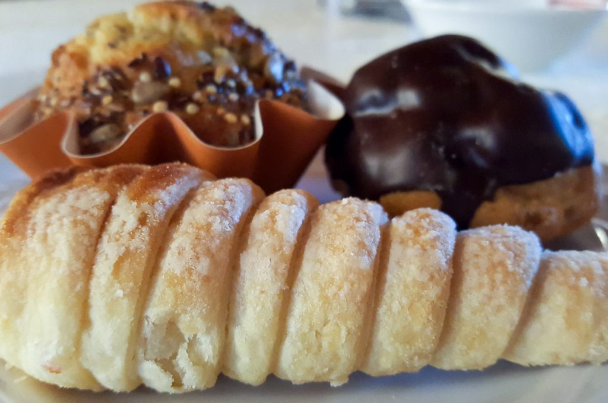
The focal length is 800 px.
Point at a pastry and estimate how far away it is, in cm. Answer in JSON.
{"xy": [464, 140], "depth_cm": 14.8}
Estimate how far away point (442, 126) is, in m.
0.149
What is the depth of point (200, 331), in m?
0.121
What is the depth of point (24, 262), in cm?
12.2
